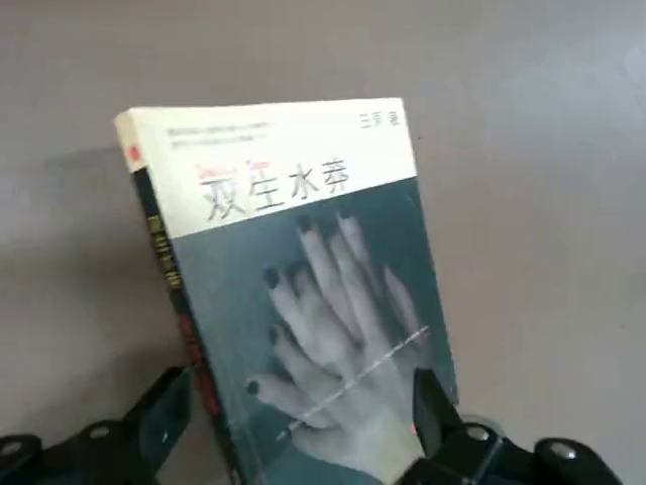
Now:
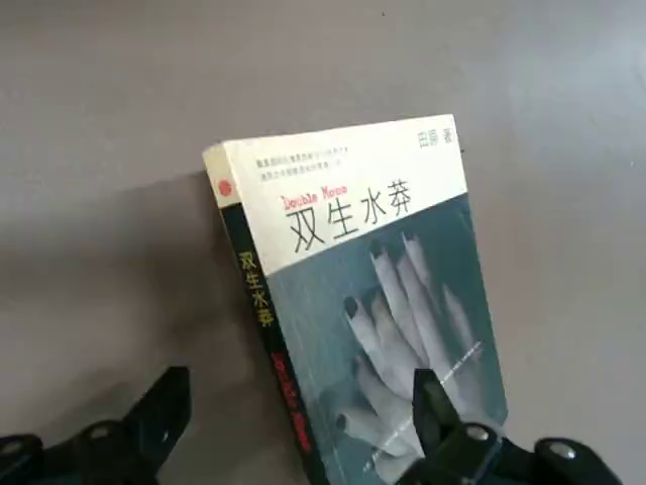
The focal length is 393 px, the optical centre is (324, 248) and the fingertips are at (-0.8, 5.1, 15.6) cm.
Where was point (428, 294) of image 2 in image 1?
[365, 272]
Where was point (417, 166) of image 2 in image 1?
[357, 146]
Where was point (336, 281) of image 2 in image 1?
[256, 251]
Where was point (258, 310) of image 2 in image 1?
[166, 273]
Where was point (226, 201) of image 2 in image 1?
[136, 166]
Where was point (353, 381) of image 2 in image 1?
[270, 350]
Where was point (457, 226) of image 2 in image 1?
[404, 209]
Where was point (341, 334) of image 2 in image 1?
[259, 303]
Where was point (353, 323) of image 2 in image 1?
[274, 294]
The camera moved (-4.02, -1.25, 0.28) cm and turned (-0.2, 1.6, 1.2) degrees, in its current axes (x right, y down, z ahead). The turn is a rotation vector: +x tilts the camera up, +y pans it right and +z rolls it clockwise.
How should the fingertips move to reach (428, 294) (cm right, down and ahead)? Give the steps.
In image 1: (365, 272)
Lens distortion: small
Without the rotation = (365, 272) rotated by (0.2, -1.6, -1.2) degrees = (354, 270)
Shift in x = 354 - 428 = -74 px
Pixels from centre = 354 - 324 = 30 px
Depth = (focal length × move right - pixels from centre × move ahead) / shift = (393 × (-4.02) - 30 × 0.28) / (-74) = (-1579.86 - 8.4) / (-74) = -1588.26 / (-74) = 21.5 cm
Right of the camera = (x - centre x) × depth / focal length = (428 - 324) × 21.5 / 393 = 5.7 cm
Down from the camera = (y - centre y) × depth / focal length = (294 - 248) × 21.5 / 393 = 2.5 cm
Offset = (right, down, depth) - fingertips = (5.7, 2.5, 21.5) - (-0.8, 5.1, 15.6) = (6.5, -2.6, 5.9) cm
If I closed now, would that point be between the fingertips? no
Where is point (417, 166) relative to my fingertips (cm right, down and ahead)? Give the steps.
In image 1: (357, 146)
Lens distortion: small
Without the rotation = (357, 146) rotated by (0.2, -1.6, -1.2) degrees = (344, 144)
Shift in x = 344 - 417 = -73 px
Pixels from centre = 344 - 324 = 20 px
Depth = (focal length × move right - pixels from centre × move ahead) / shift = (393 × (-4.02) - 20 × 0.28) / (-73) = (-1579.86 - 5.6) / (-73) = -1585.46 / (-73) = 21.7 cm
Right of the camera = (x - centre x) × depth / focal length = (417 - 324) × 21.7 / 393 = 5.1 cm
Down from the camera = (y - centre y) × depth / focal length = (166 - 248) × 21.7 / 393 = -4.5 cm
Offset = (right, down, depth) - fingertips = (5.1, -4.5, 21.7) - (-0.8, 5.1, 15.6) = (5.9, -9.6, 6.1) cm
If I closed now, would that point be between the fingertips? no
